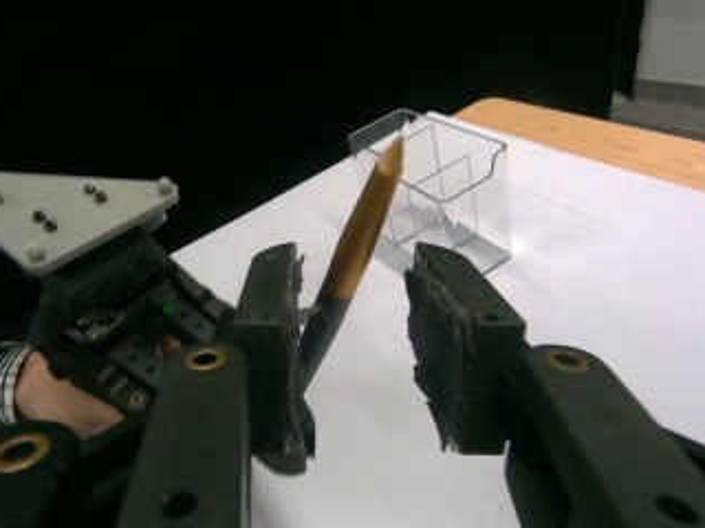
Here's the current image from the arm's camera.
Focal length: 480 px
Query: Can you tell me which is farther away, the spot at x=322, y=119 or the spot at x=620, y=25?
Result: The spot at x=620, y=25 is further away.
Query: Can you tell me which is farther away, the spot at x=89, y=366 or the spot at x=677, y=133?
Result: The spot at x=677, y=133 is further away.
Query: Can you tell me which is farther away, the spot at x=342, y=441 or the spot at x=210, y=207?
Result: The spot at x=210, y=207 is further away.
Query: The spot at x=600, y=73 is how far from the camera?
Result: Maybe 141.2 centimeters.
